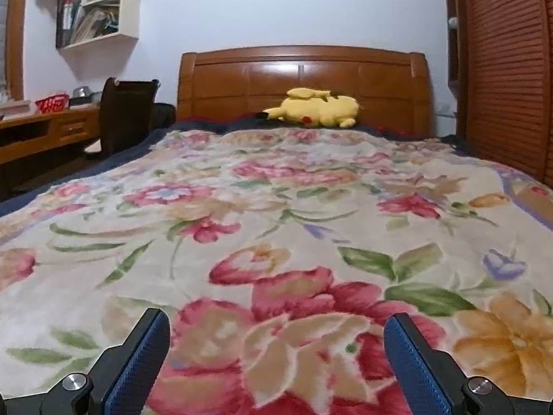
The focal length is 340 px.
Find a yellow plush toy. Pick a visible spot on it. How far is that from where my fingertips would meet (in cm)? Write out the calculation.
Where the fingertips would meet: at (278, 317), depth ≈ 12.9 cm
Yellow plush toy: at (308, 106), depth ≈ 162.0 cm
Ahead = object depth - fingertip depth = 162.0 - 12.9 = 149.1 cm
Right of the fingertips ≈ 16.2 cm
Down from the fingertips ≈ -61.4 cm
Total distance = √(ahead² + right² + down²) = √(149.1² + 16.2² + (-61.4)²) = 162.1 cm
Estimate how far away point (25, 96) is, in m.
1.541
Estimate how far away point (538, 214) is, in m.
0.492
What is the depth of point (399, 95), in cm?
173.3
